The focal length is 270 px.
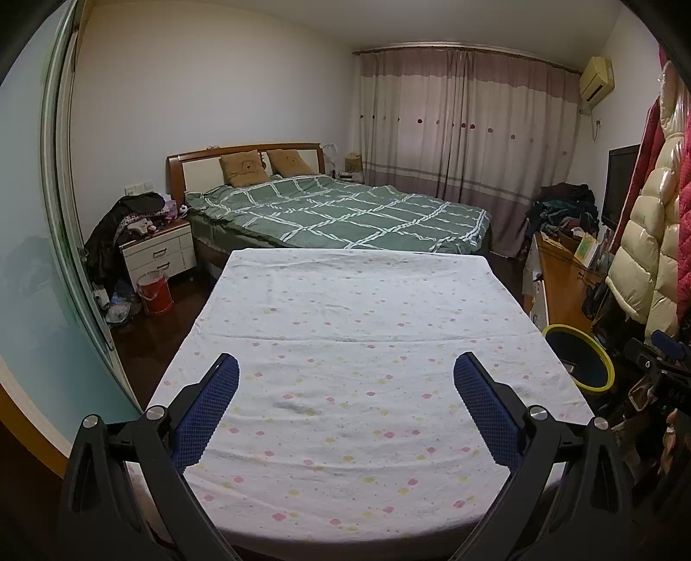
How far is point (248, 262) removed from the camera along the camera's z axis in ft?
1.944

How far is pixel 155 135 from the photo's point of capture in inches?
61.76

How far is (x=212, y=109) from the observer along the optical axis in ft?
6.191

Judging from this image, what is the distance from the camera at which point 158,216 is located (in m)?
1.603

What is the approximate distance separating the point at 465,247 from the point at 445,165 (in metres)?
2.137

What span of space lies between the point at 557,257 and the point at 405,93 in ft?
9.201

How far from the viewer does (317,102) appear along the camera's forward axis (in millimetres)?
2817

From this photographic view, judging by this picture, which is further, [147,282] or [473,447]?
[147,282]

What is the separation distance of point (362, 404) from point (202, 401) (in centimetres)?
25.1

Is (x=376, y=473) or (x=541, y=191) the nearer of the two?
(x=376, y=473)

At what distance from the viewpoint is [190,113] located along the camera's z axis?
1.734 meters

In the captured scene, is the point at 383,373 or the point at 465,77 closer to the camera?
the point at 383,373

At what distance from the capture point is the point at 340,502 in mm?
188

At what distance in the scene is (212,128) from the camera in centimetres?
197.4

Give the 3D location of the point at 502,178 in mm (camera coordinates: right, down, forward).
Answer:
(1858, -1243, 2521)

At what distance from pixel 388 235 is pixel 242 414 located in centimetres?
120.6

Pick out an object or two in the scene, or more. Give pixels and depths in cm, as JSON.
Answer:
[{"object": "green checked cover", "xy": [345, 212], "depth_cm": 176.5}, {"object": "white flower-print cloth", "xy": [345, 345], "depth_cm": 38.8}, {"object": "nightstand", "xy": [158, 253], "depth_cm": 161.6}, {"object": "red bucket", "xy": [154, 294], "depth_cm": 148.6}]

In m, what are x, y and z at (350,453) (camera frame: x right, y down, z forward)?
(0.008, 0.176, 0.237)
